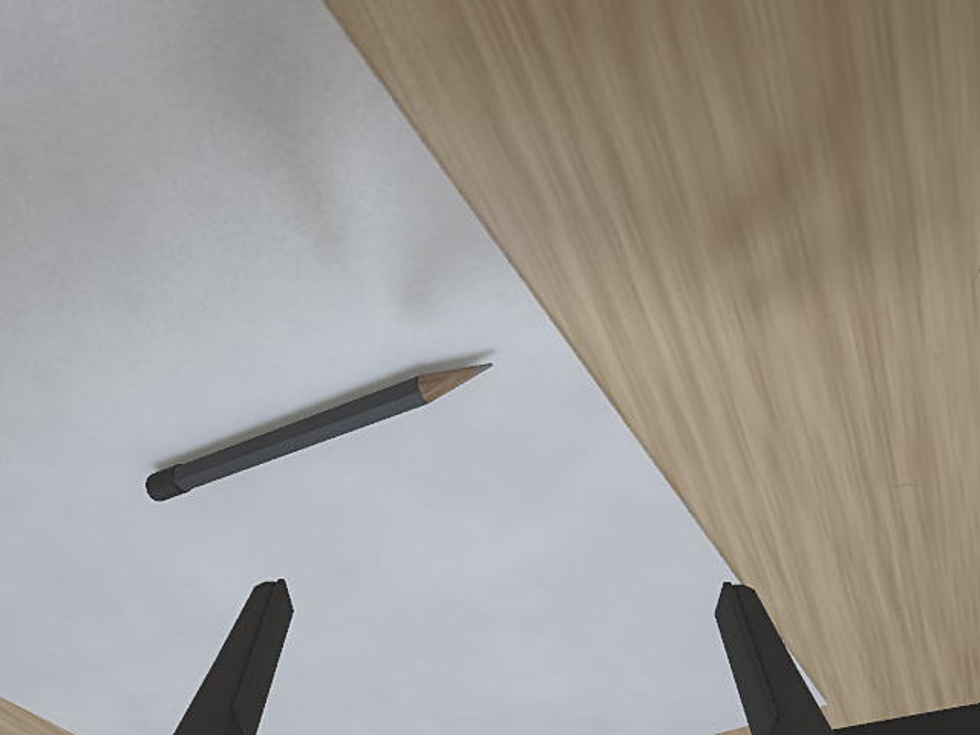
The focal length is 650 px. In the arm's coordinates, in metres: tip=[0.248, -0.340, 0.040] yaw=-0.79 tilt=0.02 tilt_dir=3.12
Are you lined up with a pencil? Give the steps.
Pencil: pixel (308, 432)
Spot straight below the gripper: (507, 365)
Offset right in the picture ≈ -0.061 m
Offset up in the picture ≈ -0.019 m
Picture right, in the arm's axes = (cos(yaw), sin(yaw)) = (cos(-0.79), sin(-0.79)) = (0.704, -0.710)
Picture up, in the arm's axes = (-sin(yaw), cos(yaw)) = (0.710, 0.704)
Move = offset right × picture right + offset up × picture up = -0.061 × (0.704, -0.710) + (-0.019) × (0.710, 0.704) = (-0.056, 0.030) m
Target = tip + move = (0.248, -0.340) + (-0.056, 0.030) = (0.192, -0.310) m
Distance to move = √((-0.056)² + 0.030²) = 0.064 m
Lined up (within 0.02 m)? 0.064 ≥ 0.02, so no
